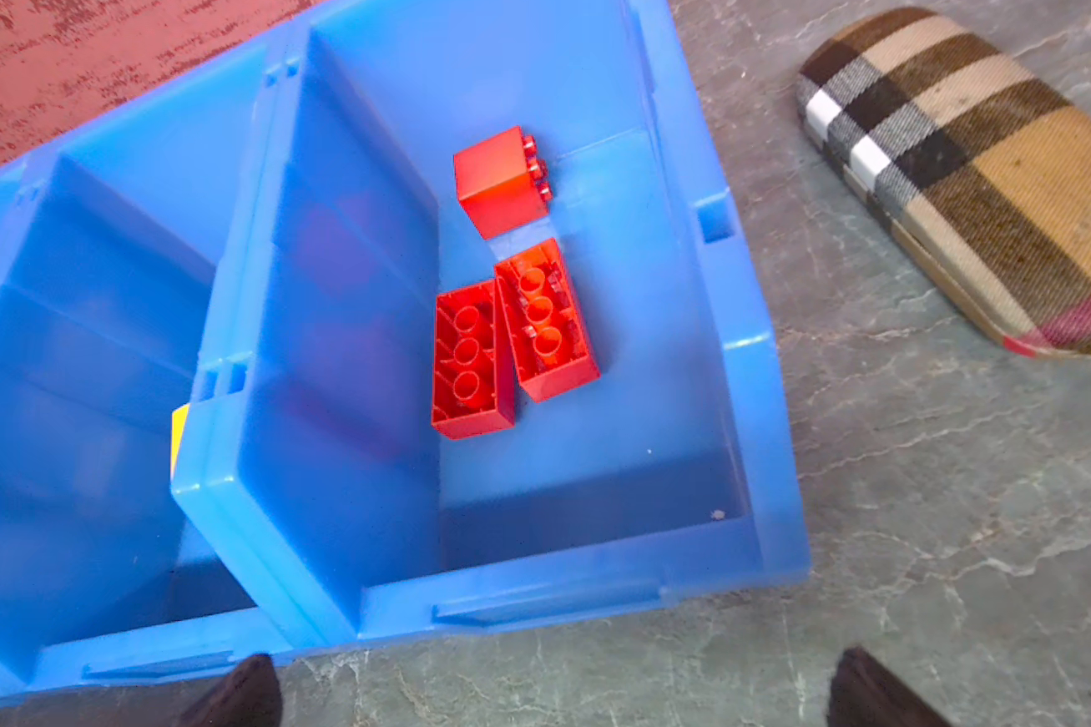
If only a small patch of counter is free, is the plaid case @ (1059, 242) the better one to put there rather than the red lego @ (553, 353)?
no
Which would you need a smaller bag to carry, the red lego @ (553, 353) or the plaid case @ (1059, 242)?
the red lego
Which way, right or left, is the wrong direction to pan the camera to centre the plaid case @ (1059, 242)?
left
